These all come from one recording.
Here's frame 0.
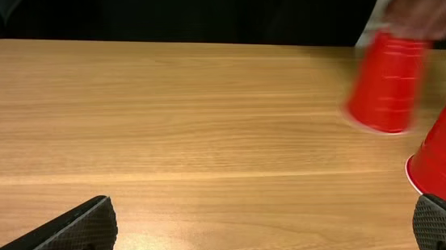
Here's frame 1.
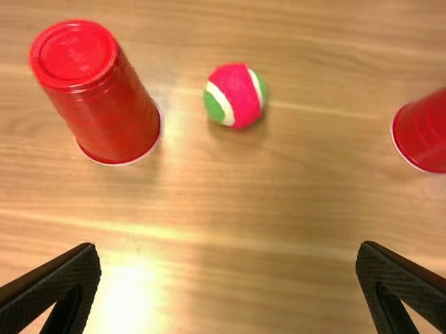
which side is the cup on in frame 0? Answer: right
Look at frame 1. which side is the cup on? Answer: left
